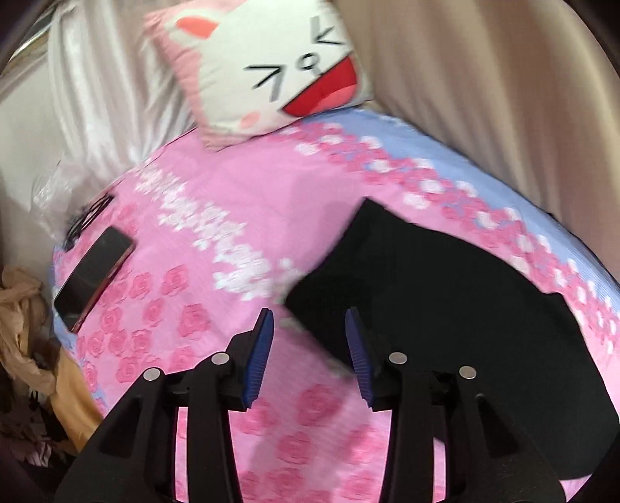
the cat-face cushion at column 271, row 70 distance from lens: 30.2 centimetres
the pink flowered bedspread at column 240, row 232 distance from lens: 26.6 centimetres
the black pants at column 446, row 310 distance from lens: 19.6 centimetres
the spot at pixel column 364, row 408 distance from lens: 16.2 centimetres
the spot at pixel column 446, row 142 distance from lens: 39.1 centimetres
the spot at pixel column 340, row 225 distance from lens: 27.4 centimetres
